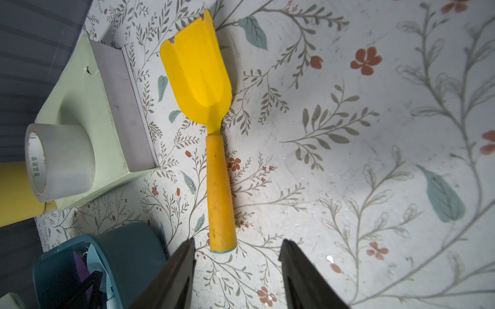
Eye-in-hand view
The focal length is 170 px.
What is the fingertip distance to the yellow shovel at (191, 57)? approximately 165 millimetres
